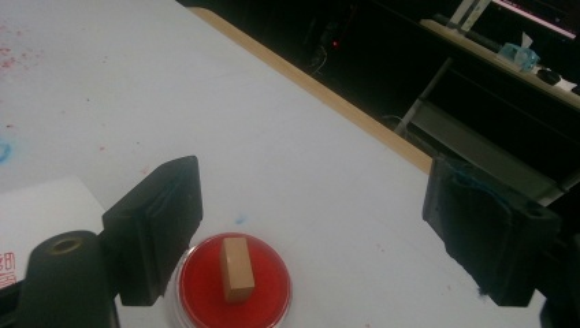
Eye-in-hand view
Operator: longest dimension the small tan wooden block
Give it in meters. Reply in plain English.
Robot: A ruler laid along the small tan wooden block would read about 0.039 m.
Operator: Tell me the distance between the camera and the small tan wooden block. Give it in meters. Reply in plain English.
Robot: Measured from the camera, the small tan wooden block is 0.182 m away.
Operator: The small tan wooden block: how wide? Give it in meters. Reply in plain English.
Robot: The span of the small tan wooden block from edge to edge is 0.017 m.
